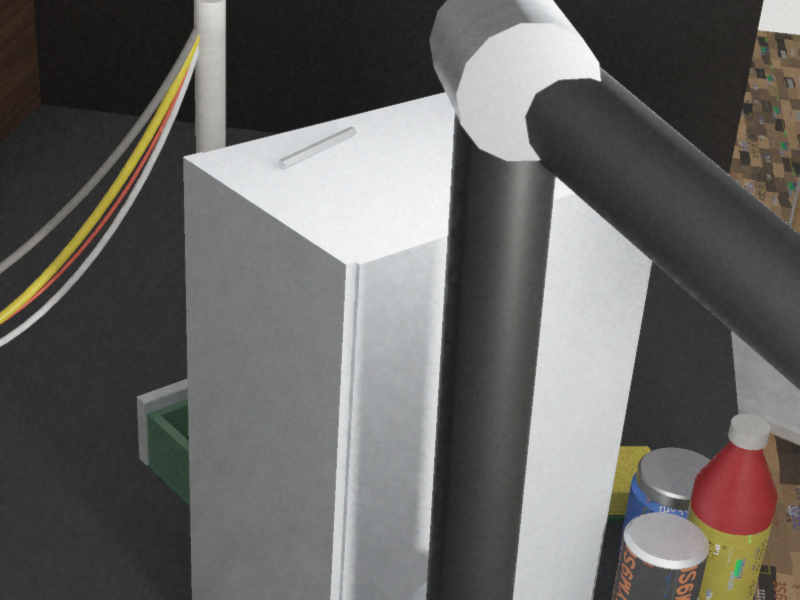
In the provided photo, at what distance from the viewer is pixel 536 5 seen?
0.630 m

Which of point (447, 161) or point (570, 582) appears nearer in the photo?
point (447, 161)

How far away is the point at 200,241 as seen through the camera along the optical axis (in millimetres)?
903

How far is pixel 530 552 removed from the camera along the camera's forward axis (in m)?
1.034

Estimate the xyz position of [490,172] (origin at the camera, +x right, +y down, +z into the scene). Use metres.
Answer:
(0.044, -0.062, 0.657)

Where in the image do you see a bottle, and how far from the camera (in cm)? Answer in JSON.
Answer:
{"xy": [735, 510], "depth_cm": 105.1}

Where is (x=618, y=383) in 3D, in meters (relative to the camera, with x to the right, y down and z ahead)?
(0.163, 0.062, 1.012)

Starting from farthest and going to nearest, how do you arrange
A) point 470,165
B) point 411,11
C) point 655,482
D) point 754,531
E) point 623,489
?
point 411,11 → point 623,489 → point 655,482 → point 754,531 → point 470,165

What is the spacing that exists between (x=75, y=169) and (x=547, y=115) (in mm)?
1330

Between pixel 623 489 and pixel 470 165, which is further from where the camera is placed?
pixel 623 489

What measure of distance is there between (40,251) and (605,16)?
80.6cm

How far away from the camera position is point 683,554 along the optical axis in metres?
1.037

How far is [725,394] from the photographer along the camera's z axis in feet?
4.790

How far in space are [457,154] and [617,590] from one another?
526 mm

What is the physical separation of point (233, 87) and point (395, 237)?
121.9 cm

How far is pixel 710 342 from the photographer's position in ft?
5.095

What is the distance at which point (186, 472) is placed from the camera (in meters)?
1.078

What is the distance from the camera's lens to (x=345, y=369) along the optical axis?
81.3 centimetres
